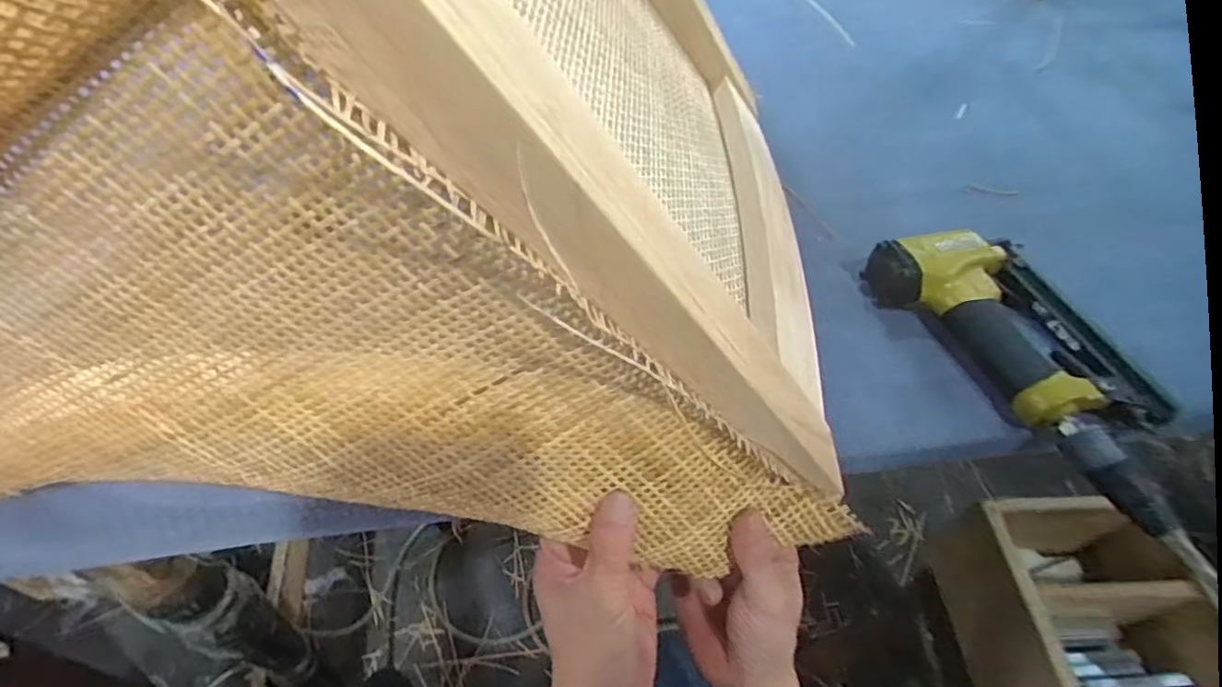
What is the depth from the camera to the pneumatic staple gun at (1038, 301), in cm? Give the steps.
Edge pixels: (866, 260), (1178, 410)
True span parallel to the image plane: about 26.1 cm
Apparent span = sqrt((1178 - 866)^2 + (410 - 260)^2) = 346 px
Focal length: about 620 px
Depth = focal length * true span / apparent span = 620 * 26.1 / 346 = 46.8 cm
